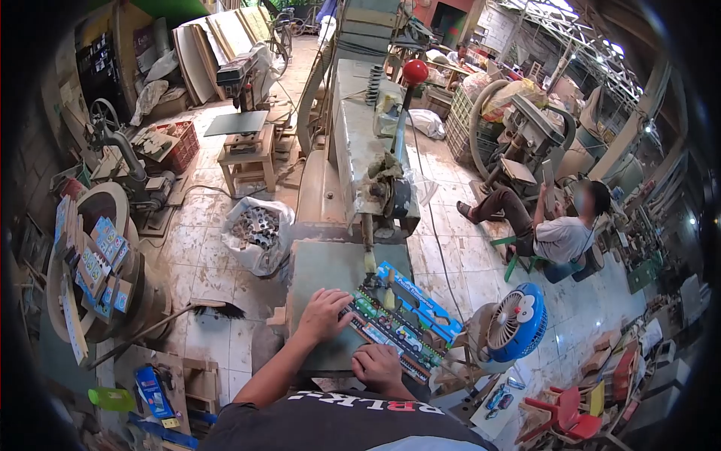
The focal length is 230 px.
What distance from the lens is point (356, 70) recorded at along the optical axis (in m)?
0.664

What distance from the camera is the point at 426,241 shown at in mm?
1591

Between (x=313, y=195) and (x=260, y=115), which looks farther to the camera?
(x=260, y=115)

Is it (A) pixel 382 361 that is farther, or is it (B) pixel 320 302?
(B) pixel 320 302

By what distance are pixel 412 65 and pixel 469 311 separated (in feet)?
4.863

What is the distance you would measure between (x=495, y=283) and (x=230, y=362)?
1.811 metres

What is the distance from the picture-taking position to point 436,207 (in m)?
1.765

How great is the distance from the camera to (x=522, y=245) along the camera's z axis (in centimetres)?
130.2

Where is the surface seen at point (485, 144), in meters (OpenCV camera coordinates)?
(1.260, -0.885, 2.059)

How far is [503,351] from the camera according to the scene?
0.481 meters

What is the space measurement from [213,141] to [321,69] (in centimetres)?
146.5

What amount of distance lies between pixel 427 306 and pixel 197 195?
180.6 centimetres

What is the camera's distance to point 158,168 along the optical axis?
1.251 metres

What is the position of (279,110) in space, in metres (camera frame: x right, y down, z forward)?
(-0.693, -0.975, 1.626)

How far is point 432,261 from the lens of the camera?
1.524 metres

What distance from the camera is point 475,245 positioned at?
166.9cm

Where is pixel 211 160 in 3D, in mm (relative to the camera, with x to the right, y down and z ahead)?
(-1347, -611, 1654)

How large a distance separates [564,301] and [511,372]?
1341 mm

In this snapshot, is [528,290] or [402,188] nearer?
[402,188]

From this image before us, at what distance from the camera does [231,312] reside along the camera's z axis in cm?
108.9

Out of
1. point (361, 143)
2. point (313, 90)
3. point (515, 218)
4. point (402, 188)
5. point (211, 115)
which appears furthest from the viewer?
point (211, 115)

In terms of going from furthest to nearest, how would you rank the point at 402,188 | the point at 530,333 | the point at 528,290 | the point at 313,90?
the point at 313,90 > the point at 528,290 > the point at 530,333 > the point at 402,188

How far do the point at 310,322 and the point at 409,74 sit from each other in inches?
20.44
